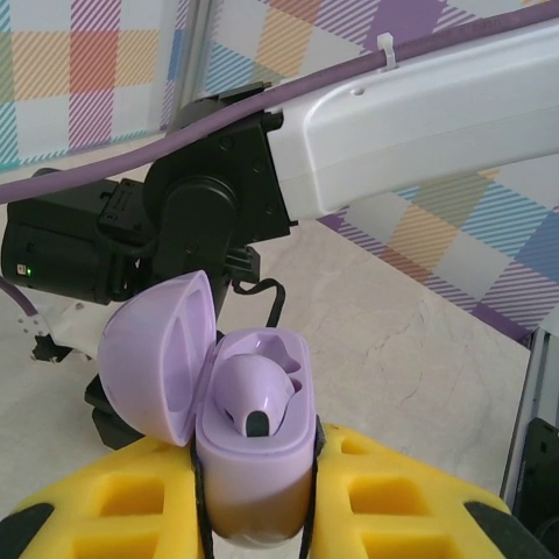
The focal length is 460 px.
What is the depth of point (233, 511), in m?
0.071
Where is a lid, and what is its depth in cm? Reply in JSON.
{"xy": [158, 338], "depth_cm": 7.0}
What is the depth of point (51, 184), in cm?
19.0
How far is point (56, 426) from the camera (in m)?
0.375
